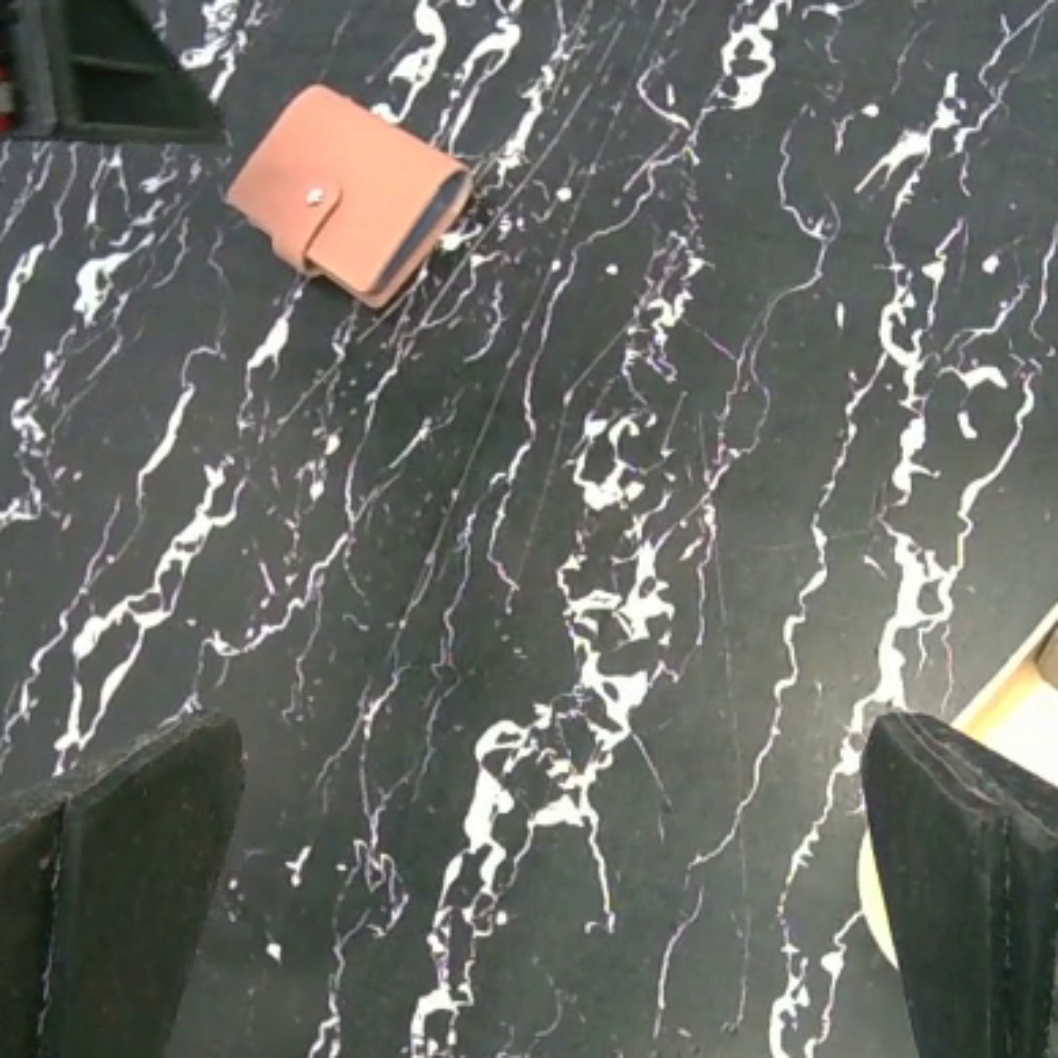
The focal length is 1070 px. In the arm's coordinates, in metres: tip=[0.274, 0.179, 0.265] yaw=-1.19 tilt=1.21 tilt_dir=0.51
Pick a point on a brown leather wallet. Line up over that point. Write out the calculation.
Brown leather wallet: pixel (349, 197)
Spot straight below the gripper: (806, 861)
Error right in the image ≈ -0.184 m
Error up in the image ≈ 0.300 m
Image right, in the arm's axes = (cos(yaw), sin(yaw)) = (cos(-1.19), sin(-1.19)) = (0.372, -0.928)
Image up, in the arm's axes = (-sin(yaw), cos(yaw)) = (0.928, 0.372)
Move = error right × image right + error up × image up = -0.184 × (0.372, -0.928) + 0.300 × (0.928, 0.372) = (0.210, 0.282) m
Goal = tip + move = (0.274, 0.179) + (0.210, 0.282) = (0.484, 0.461) m
Distance to move = √(0.210² + 0.282²) = 0.352 m
Lined up already (within 0.02 m)? 0.352 ≥ 0.02, so no
